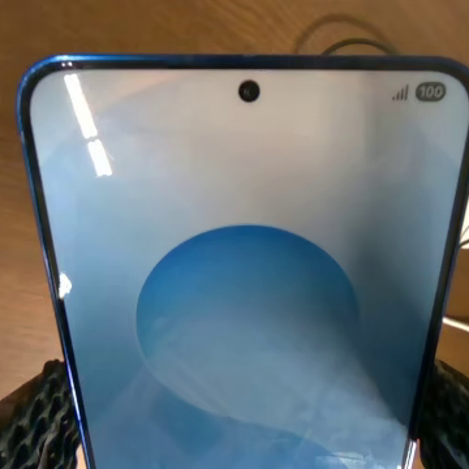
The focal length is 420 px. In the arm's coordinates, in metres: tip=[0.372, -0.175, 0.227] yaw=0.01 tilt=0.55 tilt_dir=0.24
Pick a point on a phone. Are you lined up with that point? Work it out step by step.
Phone: at (249, 180)
Going straight down, the gripper lands at: (248, 385)
Error right in the picture: about -0.004 m
Error up in the picture: about 0.048 m
Picture right, in the arm's axes = (cos(yaw), sin(yaw)) = (cos(0.01), sin(0.01)) = (1.000, 0.010)
Picture up, in the arm's axes = (-sin(yaw), cos(yaw)) = (-0.010, 1.000)
Move = error right * picture right + error up * picture up = -0.004 * (1.000, 0.010) + 0.048 * (-0.010, 1.000) = (-0.004, 0.048) m
New position = tip + move = (0.372, -0.175) + (-0.004, 0.048) = (0.368, -0.127) m
Length of the move = sqrt((-0.004)^2 + 0.048^2) = 0.048 m
Lined up (within 0.02 m)? 0.048 >= 0.02, so no
